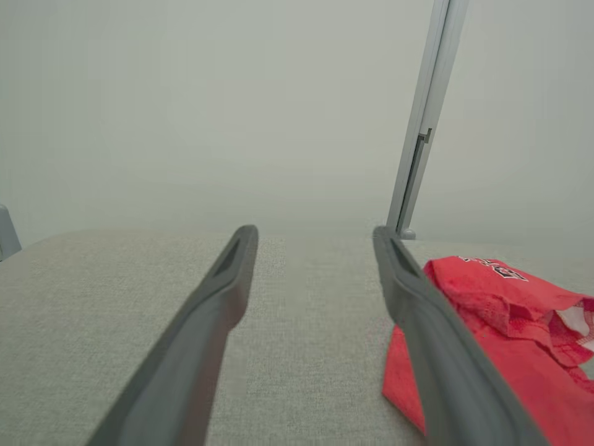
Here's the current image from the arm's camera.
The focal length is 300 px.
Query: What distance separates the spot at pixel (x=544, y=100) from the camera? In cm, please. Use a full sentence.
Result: Seen from the camera, the spot at pixel (x=544, y=100) lies at a depth of 60.6 cm.
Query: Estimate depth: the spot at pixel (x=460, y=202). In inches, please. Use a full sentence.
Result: The camera sees the spot at pixel (x=460, y=202) at a depth of 28.7 in.
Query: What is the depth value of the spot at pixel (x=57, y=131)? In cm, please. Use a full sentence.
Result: The z-distance from the camera to the spot at pixel (x=57, y=131) is 68.0 cm.
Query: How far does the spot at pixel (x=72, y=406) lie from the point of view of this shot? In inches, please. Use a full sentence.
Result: The distance from the camera to the spot at pixel (x=72, y=406) is 8.7 in.
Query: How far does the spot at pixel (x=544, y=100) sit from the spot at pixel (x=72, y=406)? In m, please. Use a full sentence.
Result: The straight-line distance between the spot at pixel (x=72, y=406) and the spot at pixel (x=544, y=100) is 0.907 m.
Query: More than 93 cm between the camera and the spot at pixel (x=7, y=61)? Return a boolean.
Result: False
